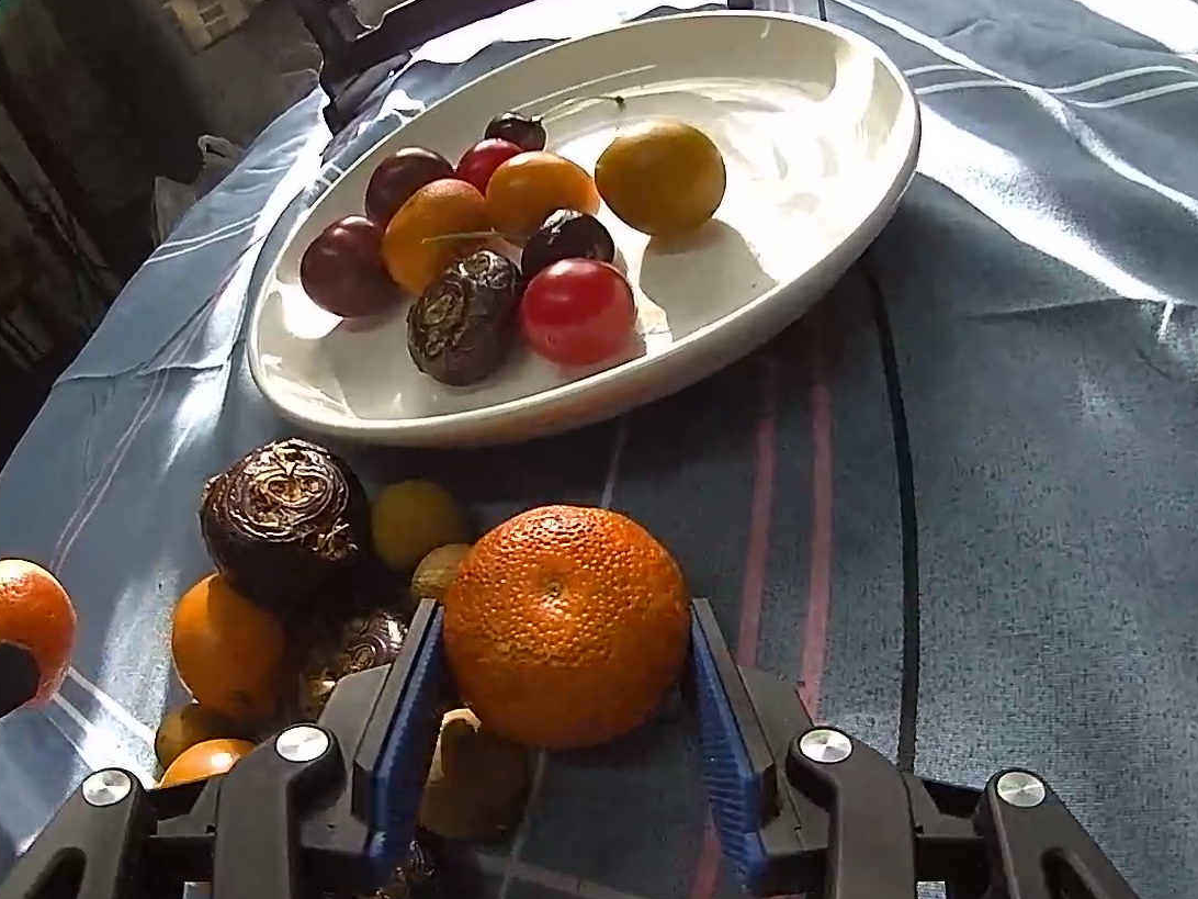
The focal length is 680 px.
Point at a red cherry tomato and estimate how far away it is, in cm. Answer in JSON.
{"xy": [577, 305], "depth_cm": 17.1}
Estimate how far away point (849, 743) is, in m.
0.076
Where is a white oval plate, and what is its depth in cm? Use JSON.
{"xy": [815, 122], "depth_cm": 21.9}
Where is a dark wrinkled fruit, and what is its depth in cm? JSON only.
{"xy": [462, 326], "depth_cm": 19.2}
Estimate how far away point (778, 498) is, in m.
0.148
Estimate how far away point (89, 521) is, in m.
0.276
